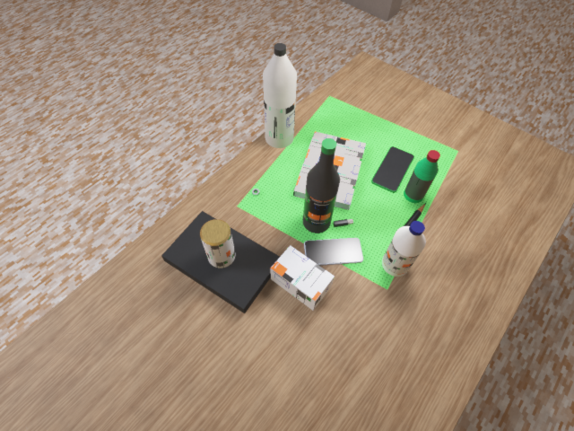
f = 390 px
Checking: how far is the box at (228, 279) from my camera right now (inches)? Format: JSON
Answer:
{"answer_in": 36.1}
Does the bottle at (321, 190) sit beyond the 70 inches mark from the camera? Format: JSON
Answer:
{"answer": false}
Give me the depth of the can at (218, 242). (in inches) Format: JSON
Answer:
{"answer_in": 32.8}
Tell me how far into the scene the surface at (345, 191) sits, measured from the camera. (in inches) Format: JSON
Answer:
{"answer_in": 42.1}
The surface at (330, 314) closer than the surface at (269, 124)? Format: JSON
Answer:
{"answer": true}
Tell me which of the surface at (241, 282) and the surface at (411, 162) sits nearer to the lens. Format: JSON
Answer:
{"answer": "surface at (241, 282)"}
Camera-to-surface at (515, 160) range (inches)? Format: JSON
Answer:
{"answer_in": 46.3}
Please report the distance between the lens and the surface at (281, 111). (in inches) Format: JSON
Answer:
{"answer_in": 41.6}
